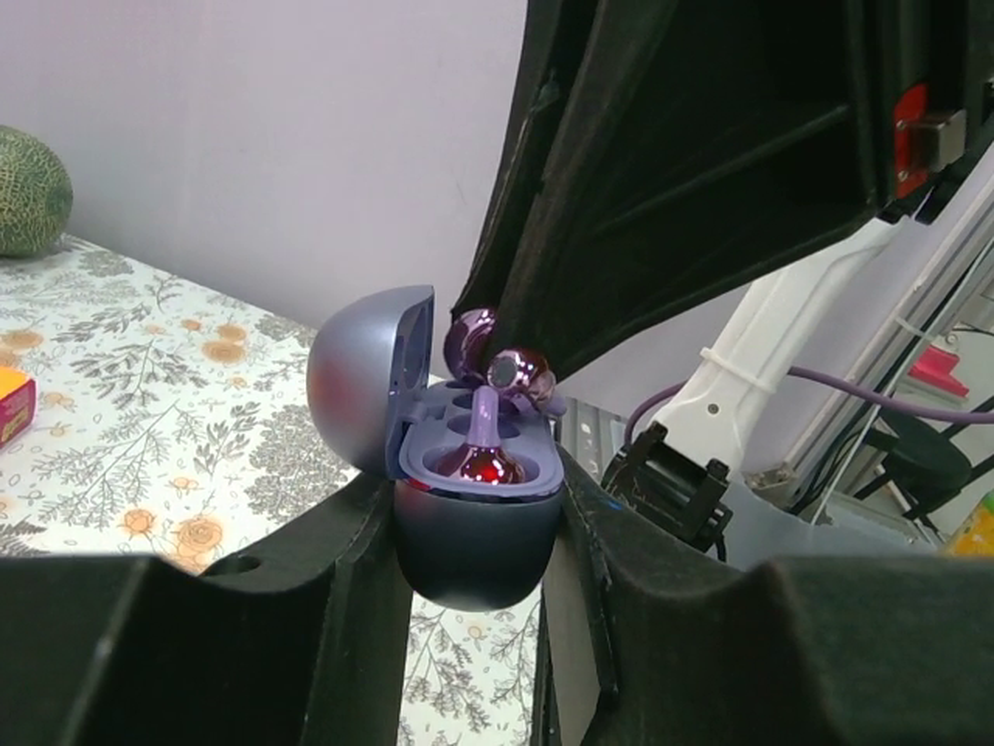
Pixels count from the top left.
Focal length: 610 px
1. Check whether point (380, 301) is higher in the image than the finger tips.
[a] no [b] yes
b
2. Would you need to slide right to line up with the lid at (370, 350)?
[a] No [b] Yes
a
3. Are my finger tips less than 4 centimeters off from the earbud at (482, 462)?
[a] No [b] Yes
a
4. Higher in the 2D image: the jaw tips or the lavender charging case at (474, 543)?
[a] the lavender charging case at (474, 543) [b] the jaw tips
b
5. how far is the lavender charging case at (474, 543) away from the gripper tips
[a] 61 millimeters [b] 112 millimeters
a
